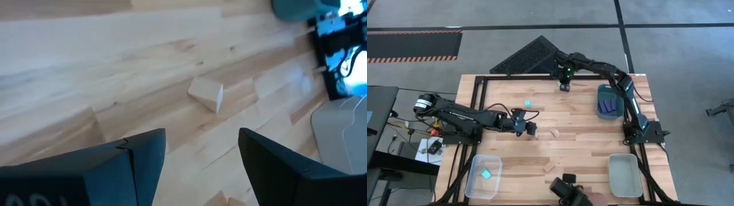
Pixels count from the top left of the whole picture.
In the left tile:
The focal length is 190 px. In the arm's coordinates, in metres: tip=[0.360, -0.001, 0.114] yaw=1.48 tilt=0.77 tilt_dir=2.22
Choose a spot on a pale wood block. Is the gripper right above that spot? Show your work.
Pale wood block: pixel (207, 93)
Going straight down, the gripper lands at: (133, 133)
Error right in the image ~ 0.091 m
Error up in the image ~ 0.052 m
Image right, in the arm's axes = (cos(yaw), sin(yaw)) = (cos(1.48), sin(1.48)) = (0.091, 0.996)
Image up, in the arm's axes = (-sin(yaw), cos(yaw)) = (-0.996, 0.091)
Move = error right * image right + error up * image up = 0.091 * (0.091, 0.996) + 0.052 * (-0.996, 0.091) = (-0.044, 0.095) m
Target = tip + move = (0.360, -0.001) + (-0.044, 0.095) = (0.316, 0.094) m
Distance to move = sqrt((-0.044)**2 + 0.095**2) = 0.105 m
Lined up (within 0.02 m)? 0.105 >= 0.02, so no
